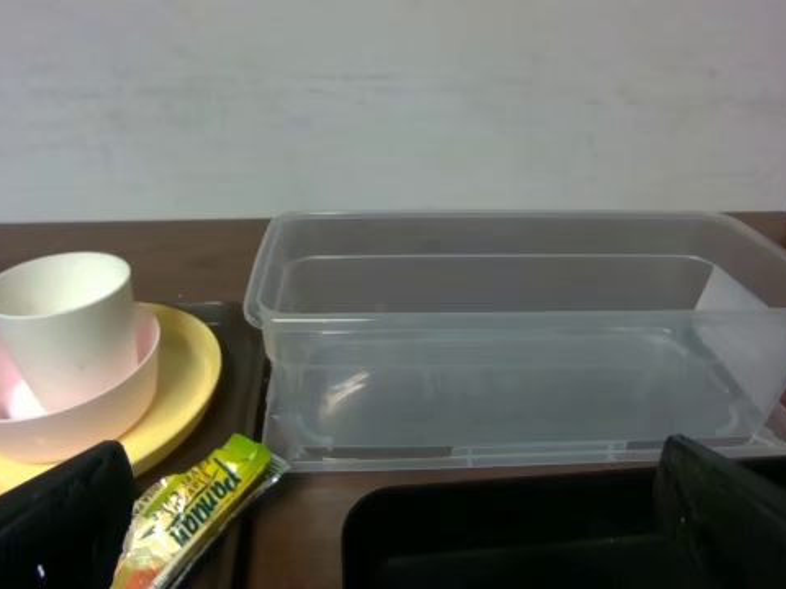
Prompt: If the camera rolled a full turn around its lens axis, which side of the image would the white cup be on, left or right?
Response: left

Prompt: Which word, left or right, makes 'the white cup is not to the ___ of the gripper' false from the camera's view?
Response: left

